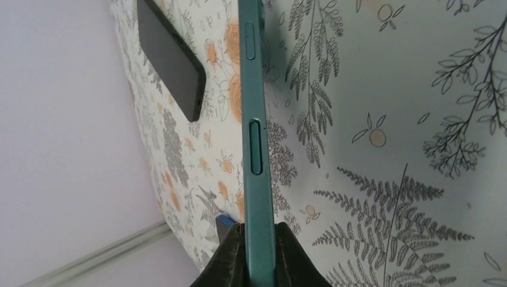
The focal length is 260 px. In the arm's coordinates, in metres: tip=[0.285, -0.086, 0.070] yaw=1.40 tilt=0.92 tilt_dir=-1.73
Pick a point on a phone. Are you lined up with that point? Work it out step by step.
Phone: pixel (259, 221)
Where the gripper would land if lowered vertically: (362, 175)
Offset right in the picture ≈ 0.013 m (measured parallel to the ground, though from here the point appears left of the landing spot)
Offset up in the picture ≈ 0.021 m (measured parallel to the ground, though from here the point appears below the landing spot)
Picture right, in the arm's axes = (cos(yaw), sin(yaw)) = (cos(1.40), sin(1.40)) = (0.170, 0.985)
Picture up, in the arm's axes = (-sin(yaw), cos(yaw)) = (-0.985, 0.170)
Move = offset right × picture right + offset up × picture up = 0.013 × (0.170, 0.985) + 0.021 × (-0.985, 0.170) = (-0.018, 0.016) m
New position = tip + move = (0.285, -0.086) + (-0.018, 0.016) = (0.267, -0.070) m
Distance to move = √((-0.018)² + 0.016²) = 0.024 m
Lined up (within 0.02 m)? 0.024 ≥ 0.02, so no
